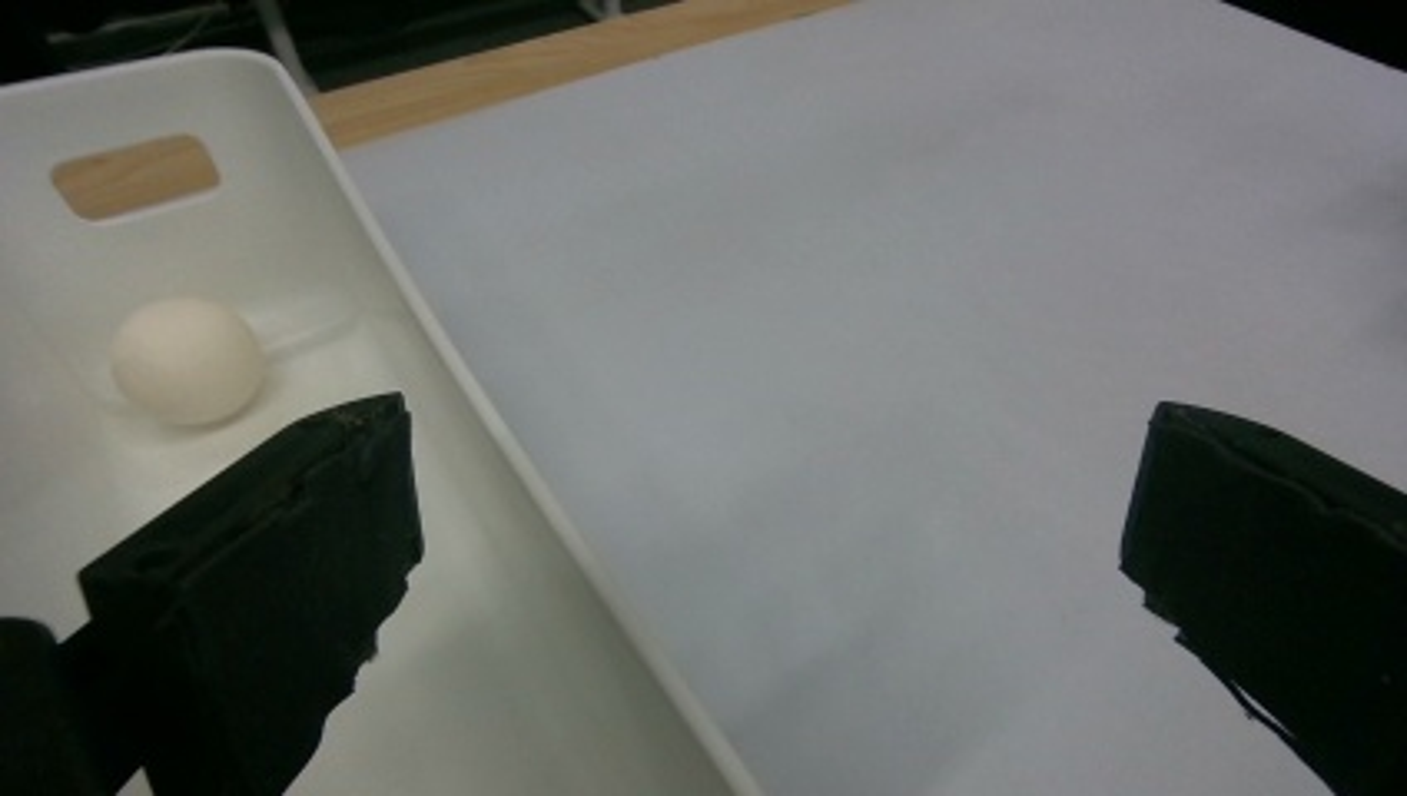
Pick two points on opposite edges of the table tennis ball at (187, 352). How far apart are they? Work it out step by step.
Physical span ≈ 4.0 cm
Opposite edges: (187, 300), (187, 422)
Apparent span = 422 - 300 = 122 px
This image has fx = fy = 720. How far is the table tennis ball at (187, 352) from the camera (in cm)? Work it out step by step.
Distance from the camera = focal length * physical span / apparent span = 720 * 4.0 / 122 = 23.6 cm
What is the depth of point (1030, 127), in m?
0.397
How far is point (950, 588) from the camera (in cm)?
22.0
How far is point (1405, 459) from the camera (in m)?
0.262
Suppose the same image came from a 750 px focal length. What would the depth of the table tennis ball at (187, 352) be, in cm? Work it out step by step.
Distance from the camera = focal length * physical span / apparent span = 750 * 4.0 / 122 = 24.6 cm
